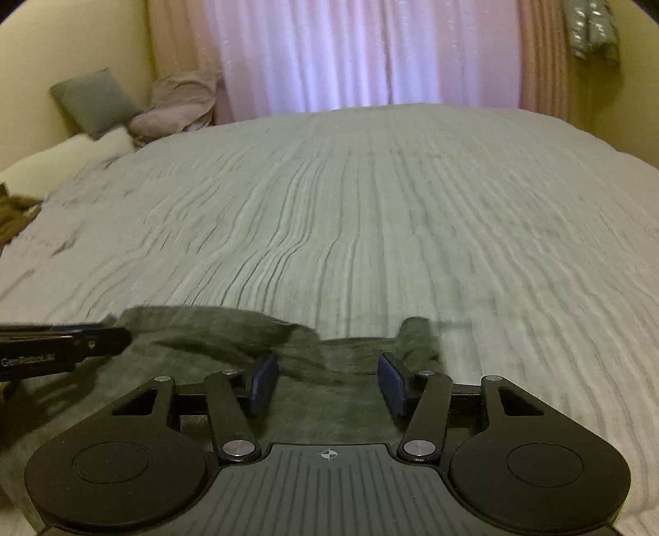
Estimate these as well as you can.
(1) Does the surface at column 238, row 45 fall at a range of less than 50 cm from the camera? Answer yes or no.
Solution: no
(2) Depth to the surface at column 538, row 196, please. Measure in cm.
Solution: About 34.6 cm.
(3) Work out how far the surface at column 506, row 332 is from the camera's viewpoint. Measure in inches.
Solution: I'd say 7.0 in.
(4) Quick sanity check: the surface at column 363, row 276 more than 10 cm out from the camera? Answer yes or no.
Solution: yes
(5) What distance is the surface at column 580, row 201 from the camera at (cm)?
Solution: Roughly 32.7 cm from the viewpoint.
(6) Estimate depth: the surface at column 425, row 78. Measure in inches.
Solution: 53.6 in, roughly.
